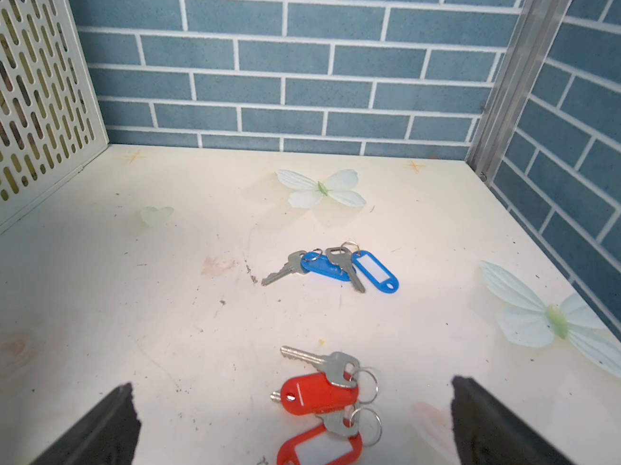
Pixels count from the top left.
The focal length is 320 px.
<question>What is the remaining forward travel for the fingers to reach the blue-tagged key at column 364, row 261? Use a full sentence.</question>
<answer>The gripper's remaining advance to be level with the blue-tagged key at column 364, row 261 is 7.2 inches.</answer>
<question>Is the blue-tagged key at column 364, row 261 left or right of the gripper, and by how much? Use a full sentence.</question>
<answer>The off-center distance of the blue-tagged key at column 364, row 261 from the gripper centerline is 2.8 inches to the right.</answer>
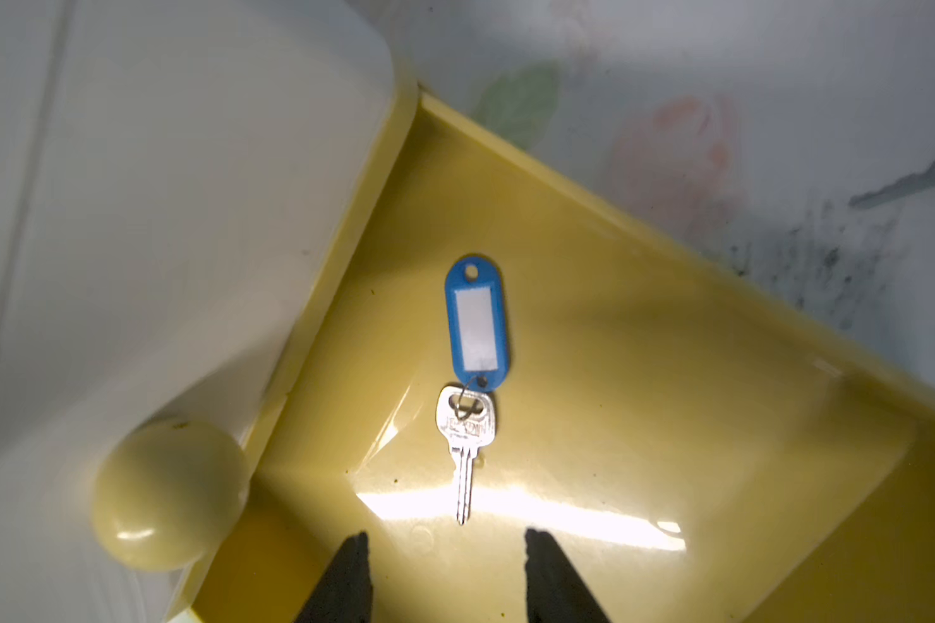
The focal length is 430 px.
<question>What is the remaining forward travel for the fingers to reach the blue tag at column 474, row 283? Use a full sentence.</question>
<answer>The gripper's remaining advance to be level with the blue tag at column 474, row 283 is 3.6 inches.</answer>
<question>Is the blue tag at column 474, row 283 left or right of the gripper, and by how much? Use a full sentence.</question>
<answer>The off-center distance of the blue tag at column 474, row 283 from the gripper centerline is 0.5 inches to the right.</answer>
